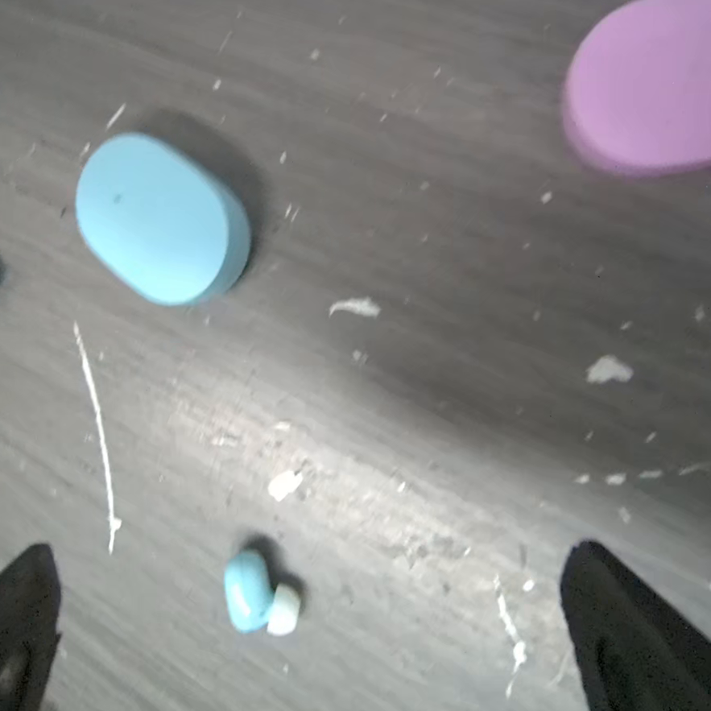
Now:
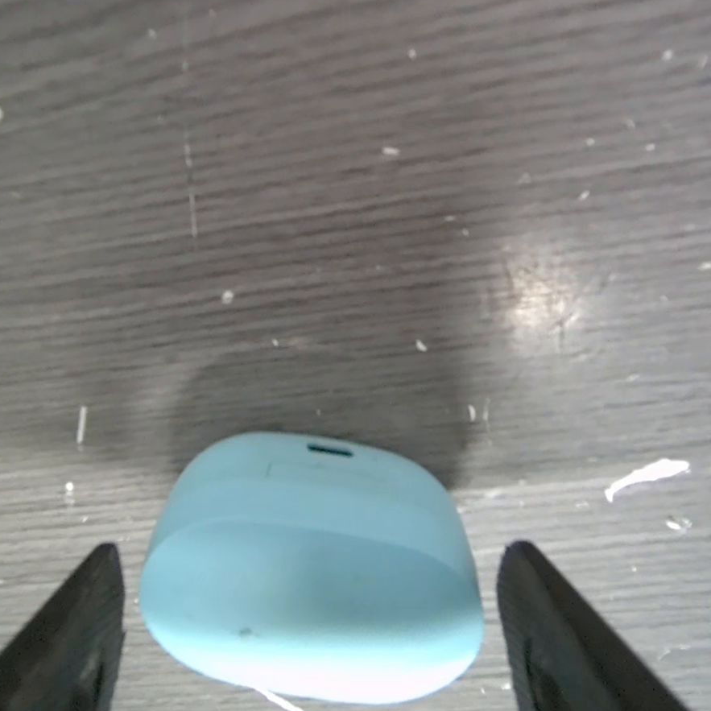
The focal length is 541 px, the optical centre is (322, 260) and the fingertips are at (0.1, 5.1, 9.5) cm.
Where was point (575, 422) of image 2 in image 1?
[333, 246]
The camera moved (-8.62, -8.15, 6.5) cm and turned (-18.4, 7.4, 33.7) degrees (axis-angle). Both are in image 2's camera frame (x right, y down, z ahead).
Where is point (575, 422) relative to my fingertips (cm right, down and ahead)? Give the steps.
Same point in image 1: (333, 246)
Lens distortion: small
Corrected for the turn = (333, 246) rotated by (18.4, -7.4, -33.7) degrees = (202, 91)
Shift in x = 202 - 575 = -373 px
Pixels from centre = 202 - 322 = -120 px
Depth = (focal length * move right - pixels from centre * move ahead) / shift = (541 * (-8.62) - (-120) * 6.5) / (-373) = (-4663.42 - (-780)) / (-373) = -3883.42 / (-373) = 10.4 cm
Right of the camera: about 4.9 cm
Down from the camera: about 2.9 cm
From the fingertips = (right, down, depth) - fingertips = (4.9, 2.9, 10.4) - (0.1, 5.1, 9.5) = (4.8, -2.2, 0.9) cm
Between the fingers? no
